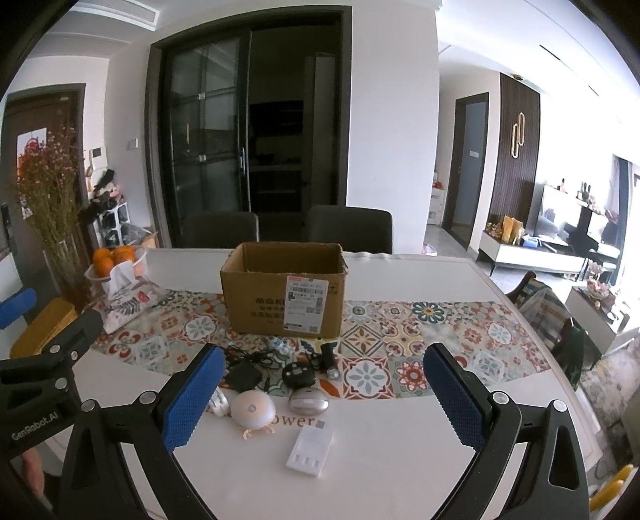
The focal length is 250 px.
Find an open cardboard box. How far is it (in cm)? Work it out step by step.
Position in the image: (284, 298)
Endpoints: (222, 288), (344, 291)
Span in pixels = sqrt((344 - 222)**2 + (291 - 288)**2) = 122 px
True span ~ 23.2 cm
Depth = focal length * true span / span in pixels = 250 * 23.2 / 122 = 47.5 cm
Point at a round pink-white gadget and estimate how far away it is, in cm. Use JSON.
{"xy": [253, 410], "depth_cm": 31.8}
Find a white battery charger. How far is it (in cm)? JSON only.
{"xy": [309, 450], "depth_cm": 28.2}
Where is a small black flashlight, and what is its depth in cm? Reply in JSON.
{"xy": [328, 360], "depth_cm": 42.2}
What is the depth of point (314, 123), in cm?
153.7
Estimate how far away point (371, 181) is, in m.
1.537
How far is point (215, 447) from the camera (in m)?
0.280
